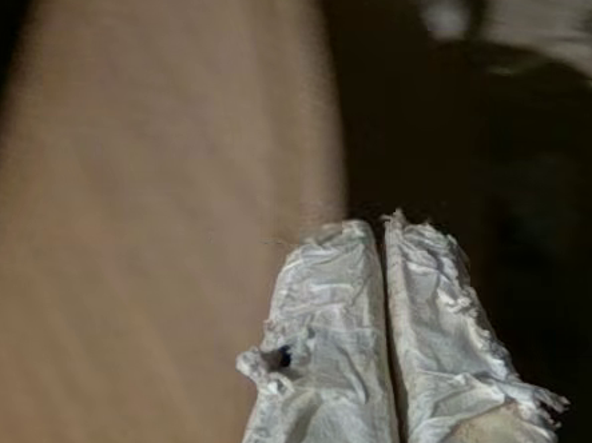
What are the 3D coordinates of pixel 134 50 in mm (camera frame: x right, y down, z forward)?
(-48, -51, 263)

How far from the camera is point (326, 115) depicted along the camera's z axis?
8.92 inches

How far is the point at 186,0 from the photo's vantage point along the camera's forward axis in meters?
0.252

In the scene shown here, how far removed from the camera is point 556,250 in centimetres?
76.7

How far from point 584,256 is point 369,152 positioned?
56.4 centimetres

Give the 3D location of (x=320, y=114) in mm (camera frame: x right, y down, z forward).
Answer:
(6, -27, 227)

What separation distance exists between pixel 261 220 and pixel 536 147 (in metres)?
0.584

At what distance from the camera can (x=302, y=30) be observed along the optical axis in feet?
0.758

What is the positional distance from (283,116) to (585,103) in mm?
581

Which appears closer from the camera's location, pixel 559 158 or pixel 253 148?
pixel 253 148

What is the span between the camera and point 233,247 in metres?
0.244

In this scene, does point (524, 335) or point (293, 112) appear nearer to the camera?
point (293, 112)

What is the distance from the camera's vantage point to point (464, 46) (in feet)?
2.646

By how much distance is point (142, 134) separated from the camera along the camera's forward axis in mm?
262

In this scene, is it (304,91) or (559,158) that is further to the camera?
(559,158)

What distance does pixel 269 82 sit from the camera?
0.773 feet

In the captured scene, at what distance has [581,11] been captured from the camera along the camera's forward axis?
2.457ft

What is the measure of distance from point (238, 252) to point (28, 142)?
0.093m

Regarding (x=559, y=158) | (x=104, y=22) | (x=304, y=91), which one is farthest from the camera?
(x=559, y=158)

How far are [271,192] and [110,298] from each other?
0.069 meters

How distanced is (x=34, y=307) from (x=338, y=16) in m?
0.138

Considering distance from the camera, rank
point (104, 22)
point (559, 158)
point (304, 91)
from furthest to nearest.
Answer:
point (559, 158)
point (104, 22)
point (304, 91)

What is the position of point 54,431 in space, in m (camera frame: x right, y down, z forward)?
(-0.080, 0.069, 0.279)
